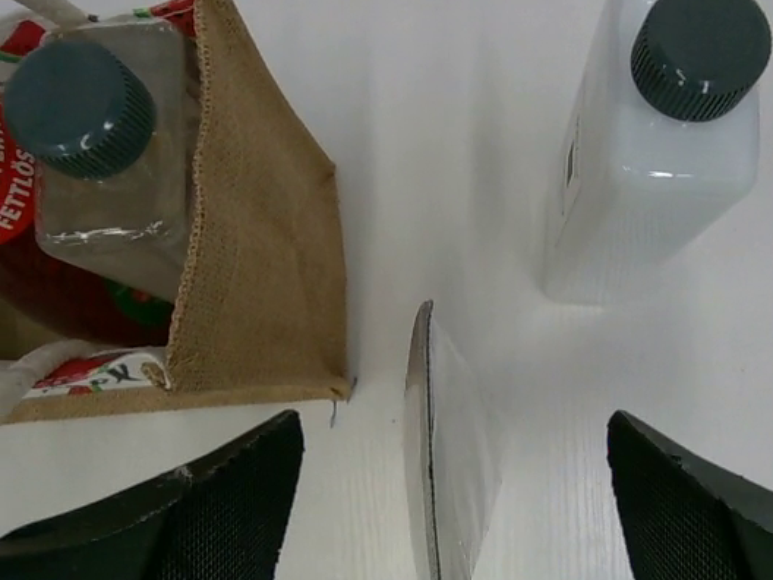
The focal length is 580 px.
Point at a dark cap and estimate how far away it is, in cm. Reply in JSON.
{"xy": [703, 46], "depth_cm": 15.2}
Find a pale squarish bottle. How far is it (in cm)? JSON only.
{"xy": [661, 155], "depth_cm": 16.4}
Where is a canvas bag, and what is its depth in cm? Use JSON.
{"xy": [259, 309], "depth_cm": 21.4}
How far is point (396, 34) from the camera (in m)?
0.346
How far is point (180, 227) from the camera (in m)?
0.169
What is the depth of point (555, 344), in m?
0.319
